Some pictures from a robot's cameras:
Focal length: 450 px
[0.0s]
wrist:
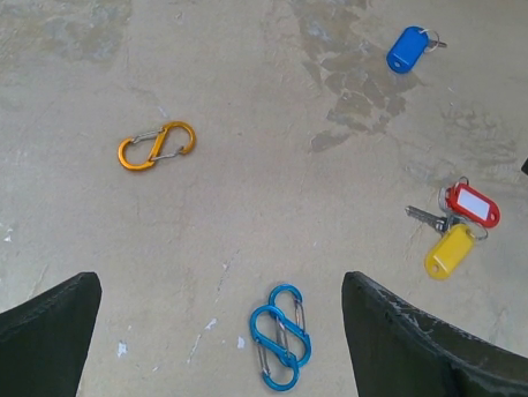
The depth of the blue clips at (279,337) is 11.1 in.
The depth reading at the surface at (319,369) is 11.3 in.
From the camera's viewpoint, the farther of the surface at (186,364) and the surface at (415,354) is the surface at (186,364).
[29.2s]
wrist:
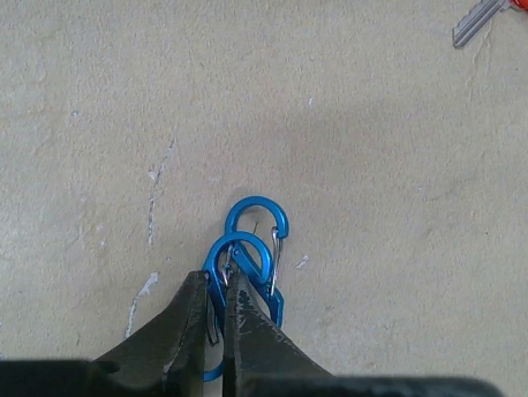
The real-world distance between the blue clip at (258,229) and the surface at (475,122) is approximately 4.0 in.
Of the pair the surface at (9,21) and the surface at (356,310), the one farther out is the surface at (356,310).
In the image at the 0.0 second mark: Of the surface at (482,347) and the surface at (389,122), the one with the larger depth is the surface at (389,122).
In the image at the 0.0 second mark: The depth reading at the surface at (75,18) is 11.6 in.
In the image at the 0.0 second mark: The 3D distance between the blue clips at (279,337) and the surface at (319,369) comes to 1.3 in.
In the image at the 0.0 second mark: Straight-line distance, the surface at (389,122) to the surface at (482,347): 11.1 in.
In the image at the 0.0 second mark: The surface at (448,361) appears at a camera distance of 3.0 in.
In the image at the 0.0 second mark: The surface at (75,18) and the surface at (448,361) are 12.0 in apart.
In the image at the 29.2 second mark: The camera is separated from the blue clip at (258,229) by 6.4 in.
